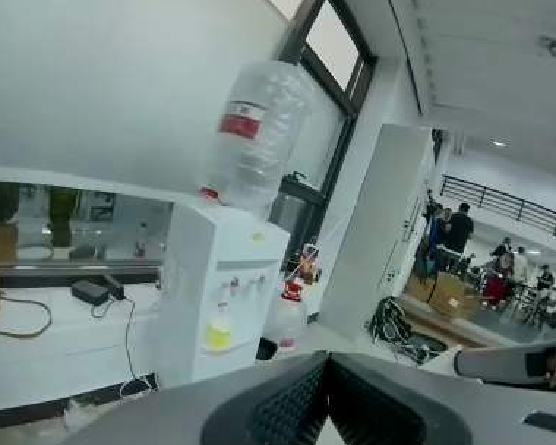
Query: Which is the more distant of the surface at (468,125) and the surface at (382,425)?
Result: The surface at (468,125).
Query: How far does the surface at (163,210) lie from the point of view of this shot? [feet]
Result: 4 ft.
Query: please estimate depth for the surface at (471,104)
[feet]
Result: 7 ft.
